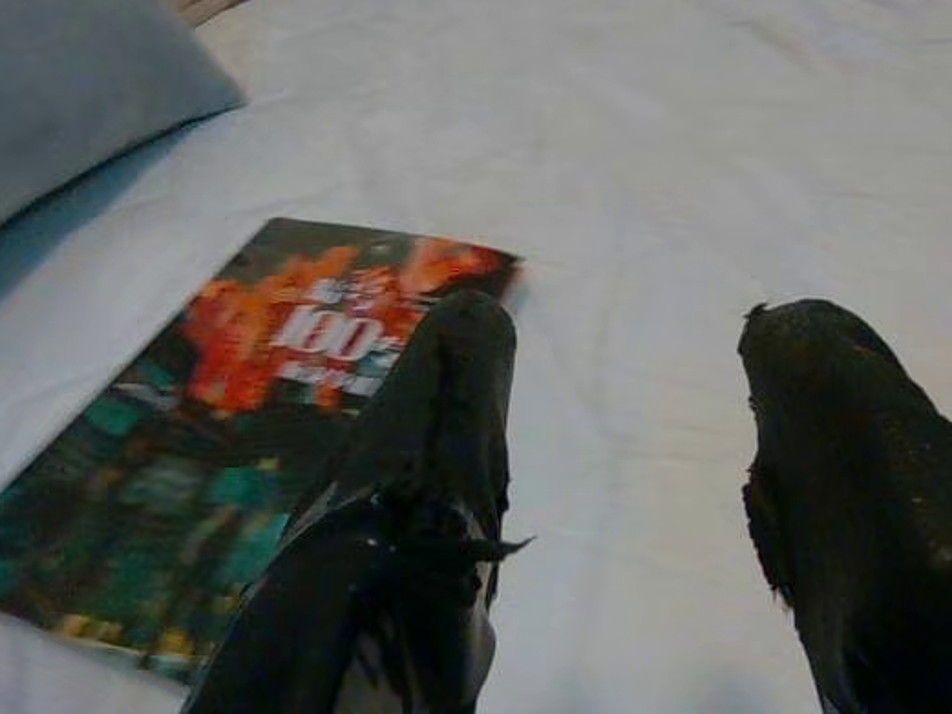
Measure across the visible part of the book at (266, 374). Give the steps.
Physical span ~ 20.7 cm
Edges: (56, 634), (384, 230)
Apparent span = sqrt((384 - 56)**2 + (634 - 230)**2) = 520 px
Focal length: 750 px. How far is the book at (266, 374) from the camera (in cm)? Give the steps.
Depth = focal length * physical span / apparent span = 750 * 20.7 / 520 = 29.9 cm
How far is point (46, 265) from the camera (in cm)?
39.5
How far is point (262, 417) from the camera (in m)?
0.30
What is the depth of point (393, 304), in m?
0.34
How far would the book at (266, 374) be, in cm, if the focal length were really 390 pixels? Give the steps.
Depth = focal length * physical span / apparent span = 390 * 20.7 / 520 = 15.5 cm
